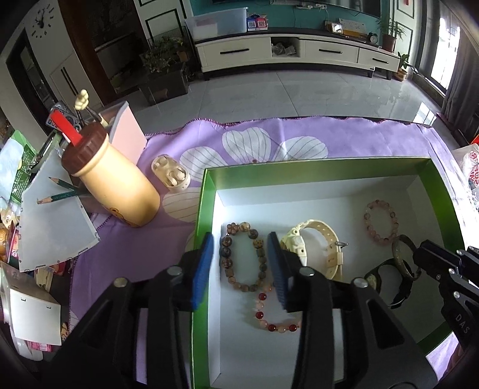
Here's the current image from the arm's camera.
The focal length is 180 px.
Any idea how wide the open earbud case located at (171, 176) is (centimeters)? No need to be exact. 4
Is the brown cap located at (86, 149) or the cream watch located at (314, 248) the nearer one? brown cap
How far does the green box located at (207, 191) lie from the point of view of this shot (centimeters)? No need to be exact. 16
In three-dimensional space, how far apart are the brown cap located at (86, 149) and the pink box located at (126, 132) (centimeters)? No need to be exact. 15
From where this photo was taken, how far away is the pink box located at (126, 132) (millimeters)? 252
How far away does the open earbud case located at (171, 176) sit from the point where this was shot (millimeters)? 242
